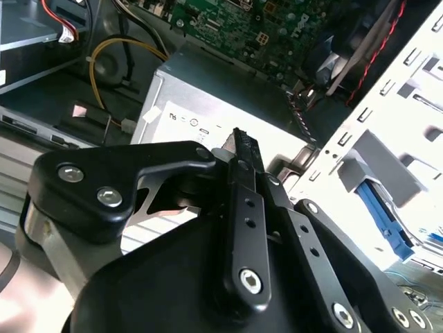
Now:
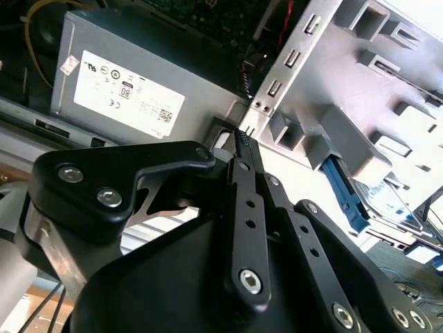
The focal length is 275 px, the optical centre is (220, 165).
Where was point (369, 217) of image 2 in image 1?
[412, 245]
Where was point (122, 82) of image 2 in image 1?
[199, 129]
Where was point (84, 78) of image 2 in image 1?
[163, 125]
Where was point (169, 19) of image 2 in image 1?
[219, 54]
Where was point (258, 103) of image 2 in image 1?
[327, 151]
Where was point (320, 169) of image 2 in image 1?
[355, 192]
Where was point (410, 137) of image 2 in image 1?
[440, 161]
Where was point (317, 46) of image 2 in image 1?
hidden
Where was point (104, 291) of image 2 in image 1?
on the gripper
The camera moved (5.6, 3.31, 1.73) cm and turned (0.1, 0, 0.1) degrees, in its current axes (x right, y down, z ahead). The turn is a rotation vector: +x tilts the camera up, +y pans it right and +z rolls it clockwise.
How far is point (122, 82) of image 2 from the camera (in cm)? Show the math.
Match in image 1: (199, 129)
Lens distortion: small
Without the rotation = (199, 129) rotated by (-0.1, 0, -0.1) degrees = (199, 130)
Shift in x = 199 - 122 = 77 px
Pixels from centre = 199 - 220 = -21 px
Depth = (focal length * move right - pixels from centre * move ahead) / shift = (275 * 5.6 - (-21) * 1.73) / 77 = (1540 - (-36.33)) / 77 = 1576.33 / 77 = 20.5 cm
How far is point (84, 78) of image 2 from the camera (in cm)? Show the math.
Match in image 1: (163, 125)
Lens distortion: small
Without the rotation = (163, 125) rotated by (-0.1, 0, -0.1) degrees = (163, 126)
Shift in x = 163 - 84 = 79 px
Pixels from centre = 163 - 220 = -57 px
Depth = (focal length * move right - pixels from centre * move ahead) / shift = (275 * 5.6 - (-57) * 1.73) / 79 = (1540 - (-98.61)) / 79 = 1638.61 / 79 = 20.7 cm
